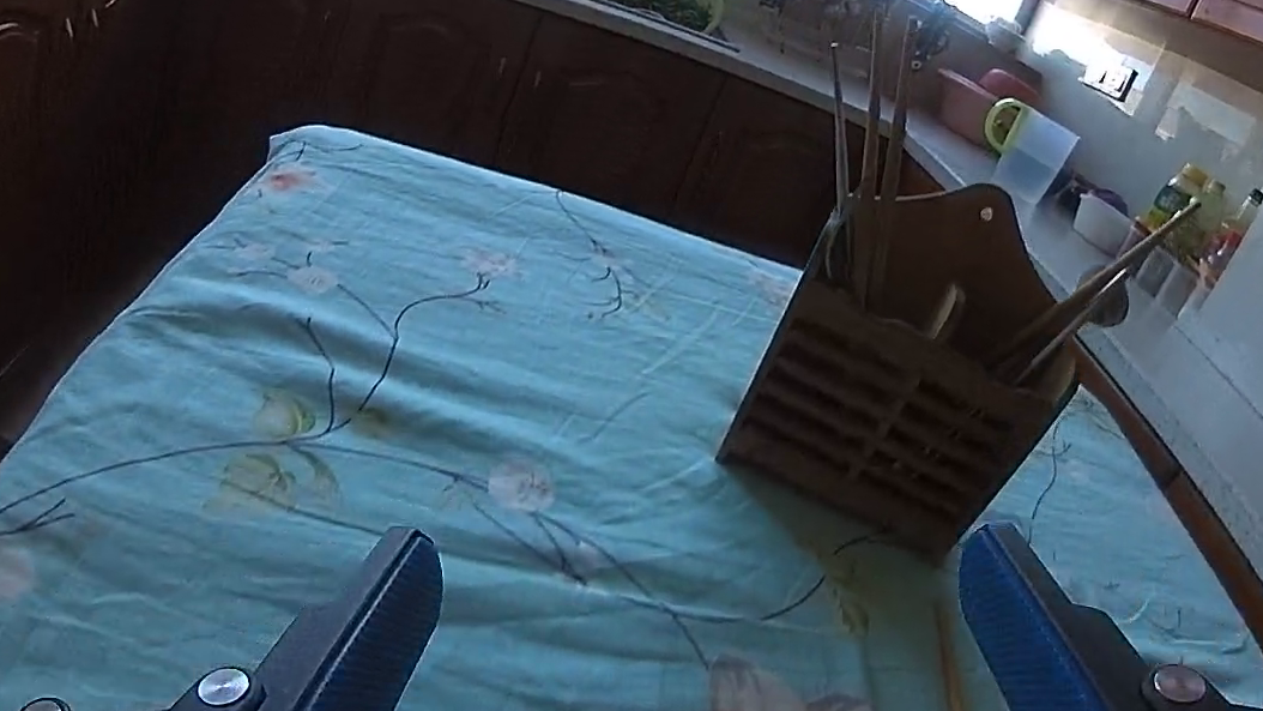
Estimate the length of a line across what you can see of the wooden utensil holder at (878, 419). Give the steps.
Real span: about 18.9 cm
Edge pixels: (849, 513), (1005, 195)
Span in pixels = sqrt((1005 - 849)^2 + (513 - 195)^2) = 354 px
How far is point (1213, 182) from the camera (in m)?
1.111
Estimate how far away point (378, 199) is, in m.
0.472
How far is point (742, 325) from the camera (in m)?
0.522
